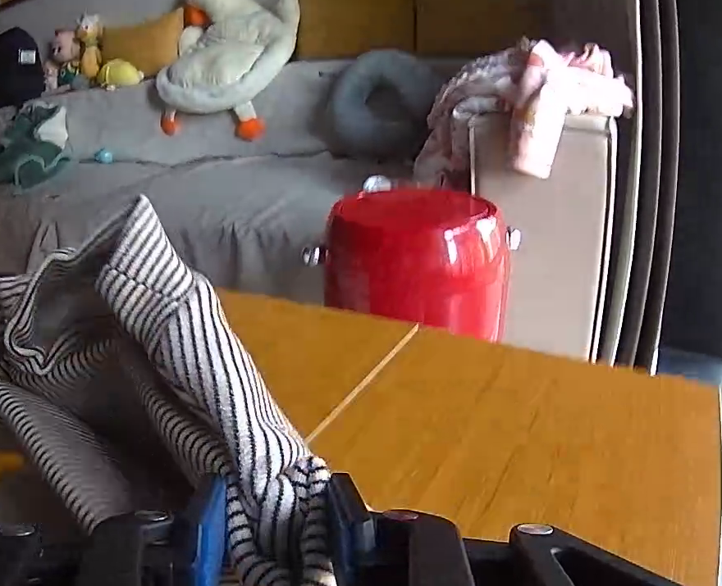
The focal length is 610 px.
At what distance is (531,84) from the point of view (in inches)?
35.32

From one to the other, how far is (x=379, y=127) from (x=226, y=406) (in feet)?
4.88

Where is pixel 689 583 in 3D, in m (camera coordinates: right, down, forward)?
(0.178, 0.144, 0.261)

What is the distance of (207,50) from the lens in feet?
5.91

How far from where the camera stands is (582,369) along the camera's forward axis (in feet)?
1.52

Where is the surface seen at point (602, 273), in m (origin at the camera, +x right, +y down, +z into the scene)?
(0.410, -0.039, 0.981)

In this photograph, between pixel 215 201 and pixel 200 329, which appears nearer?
pixel 200 329

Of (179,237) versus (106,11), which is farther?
(106,11)

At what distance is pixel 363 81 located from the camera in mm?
1556

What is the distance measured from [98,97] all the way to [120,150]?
24.5cm

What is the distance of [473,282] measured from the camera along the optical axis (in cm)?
75.8

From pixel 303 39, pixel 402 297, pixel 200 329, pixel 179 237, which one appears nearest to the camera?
pixel 200 329

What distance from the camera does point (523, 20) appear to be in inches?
61.40

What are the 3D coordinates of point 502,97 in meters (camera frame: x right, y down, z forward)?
(0.236, -0.318, 0.949)

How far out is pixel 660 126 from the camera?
1013 millimetres

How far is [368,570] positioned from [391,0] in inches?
71.91

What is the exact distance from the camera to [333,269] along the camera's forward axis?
0.80 metres

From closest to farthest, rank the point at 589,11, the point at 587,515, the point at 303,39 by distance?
the point at 587,515
the point at 589,11
the point at 303,39

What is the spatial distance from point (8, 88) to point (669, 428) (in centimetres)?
270.3

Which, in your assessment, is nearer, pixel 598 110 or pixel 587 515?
pixel 587 515

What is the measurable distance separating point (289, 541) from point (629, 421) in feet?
1.12

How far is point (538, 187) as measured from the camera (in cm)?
93.7

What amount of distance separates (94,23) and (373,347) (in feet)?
7.42
